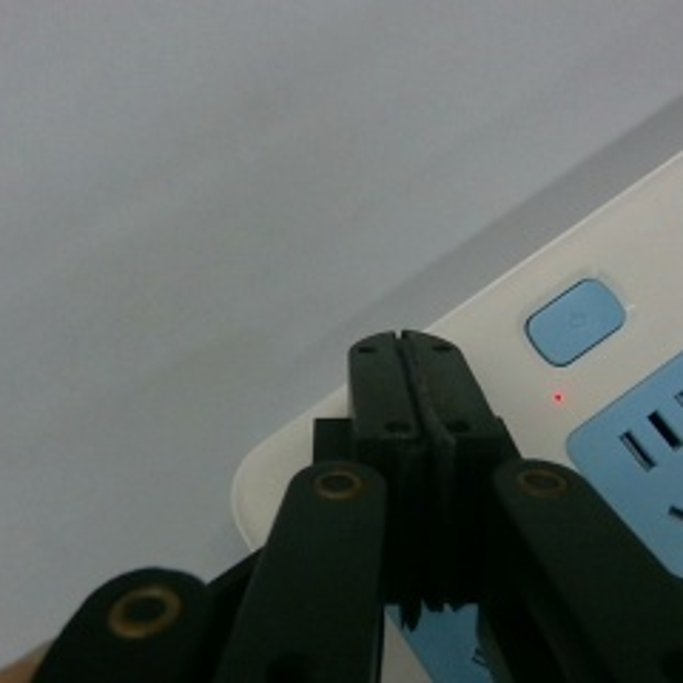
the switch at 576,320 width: 0.4 in.
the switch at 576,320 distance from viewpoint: 4.6 in.
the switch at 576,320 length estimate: 0.7 in.
